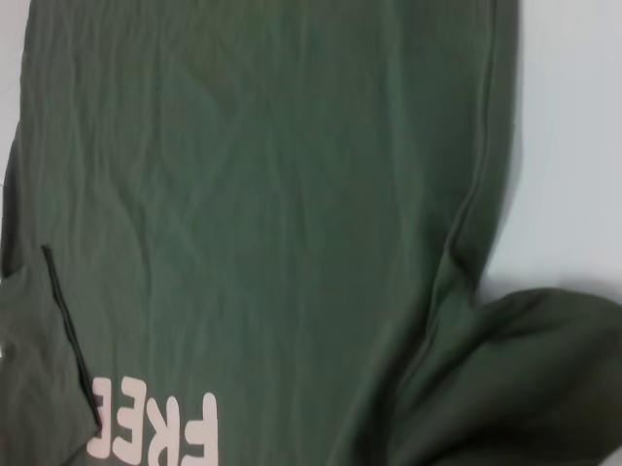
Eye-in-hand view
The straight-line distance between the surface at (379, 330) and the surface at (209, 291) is 13 cm.
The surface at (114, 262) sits 42 cm from the camera.
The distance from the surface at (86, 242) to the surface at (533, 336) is 36 cm.
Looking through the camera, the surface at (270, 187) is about 32 cm away.
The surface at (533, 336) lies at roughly 20 cm from the camera.
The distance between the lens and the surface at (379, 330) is 25 cm.
